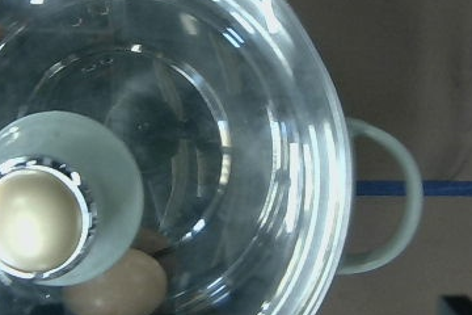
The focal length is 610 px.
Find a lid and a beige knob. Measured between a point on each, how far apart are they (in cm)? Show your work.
Lid: at (32, 154), depth ≈ 23.1 cm
Beige knob: at (32, 213), depth ≈ 22.0 cm
Gap in the image plane ≈ 2.0 cm
Depth gap = 23.1 - 22.0 = 1.1 cm
Straight-line distance = √(gap in the image plane² + depth gap²) = √(2.0² + 1.1²) = 2.3 cm
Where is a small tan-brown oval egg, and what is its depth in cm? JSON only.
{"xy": [122, 295], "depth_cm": 33.4}
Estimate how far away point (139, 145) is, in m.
0.358
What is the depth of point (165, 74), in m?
0.354
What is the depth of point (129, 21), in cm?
33.7
